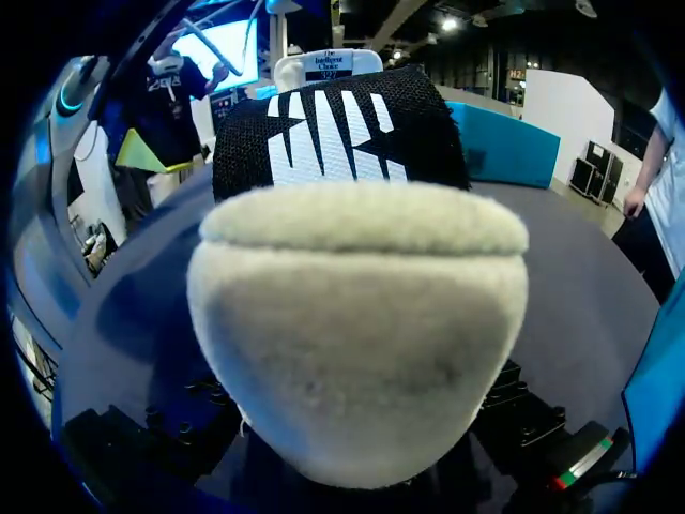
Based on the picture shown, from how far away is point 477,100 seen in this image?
14.780ft

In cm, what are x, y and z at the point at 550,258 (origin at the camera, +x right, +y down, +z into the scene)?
(22.7, -0.6, 19.3)

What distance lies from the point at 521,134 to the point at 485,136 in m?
0.098

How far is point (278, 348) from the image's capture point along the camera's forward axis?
38mm

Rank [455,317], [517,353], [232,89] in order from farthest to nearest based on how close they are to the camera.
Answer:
[232,89], [517,353], [455,317]

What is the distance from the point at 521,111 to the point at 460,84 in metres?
1.919

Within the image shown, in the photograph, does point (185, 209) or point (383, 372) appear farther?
point (185, 209)

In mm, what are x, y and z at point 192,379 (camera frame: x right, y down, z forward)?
(-111, 78, 106)

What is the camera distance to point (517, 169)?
1.142 feet

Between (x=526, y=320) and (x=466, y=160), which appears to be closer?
(x=526, y=320)

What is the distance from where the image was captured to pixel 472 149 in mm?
321

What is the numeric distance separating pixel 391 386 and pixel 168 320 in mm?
201

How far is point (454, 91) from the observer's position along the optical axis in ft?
15.128

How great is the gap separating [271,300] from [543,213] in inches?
16.56

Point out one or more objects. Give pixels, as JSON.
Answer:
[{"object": "insole", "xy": [343, 139]}]

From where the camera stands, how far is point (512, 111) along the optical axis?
4234 mm

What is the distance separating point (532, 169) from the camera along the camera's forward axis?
34.9 cm

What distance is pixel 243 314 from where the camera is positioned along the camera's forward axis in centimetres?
3.8
